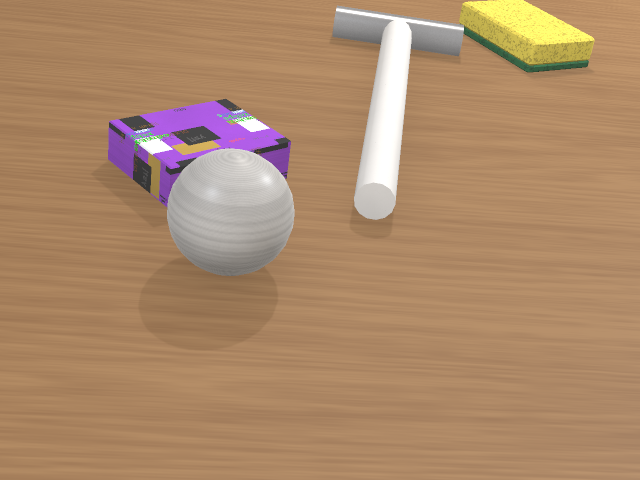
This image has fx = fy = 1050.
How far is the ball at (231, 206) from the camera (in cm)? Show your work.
Actual span: about 6.5 cm
Endpoints: (231, 149), (231, 275)
Apparent span = 275 - 149 = 126 px
Depth = focal length * actual span / apparent span = 1050 * 6.5 / 126 = 54.2 cm
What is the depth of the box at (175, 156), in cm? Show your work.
Actual span: about 10.3 cm
Endpoints: (118, 167), (282, 136)
Apparent span = sqrt((282 - 118)^2 + (167 - 136)^2) = 167 px
Depth = focal length * actual span / apparent span = 1050 * 10.3 / 167 = 64.8 cm
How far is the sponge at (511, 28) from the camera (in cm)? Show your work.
Actual span: about 12.4 cm
Endpoints: (463, 3), (584, 67)
Apparent span = sqrt((584 - 463)^2 + (67 - 3)^2) = 137 px
Depth = focal length * actual span / apparent span = 1050 * 12.4 / 137 = 95.0 cm
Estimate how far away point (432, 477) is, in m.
0.445
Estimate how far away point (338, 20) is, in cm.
89.3
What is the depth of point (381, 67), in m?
0.799
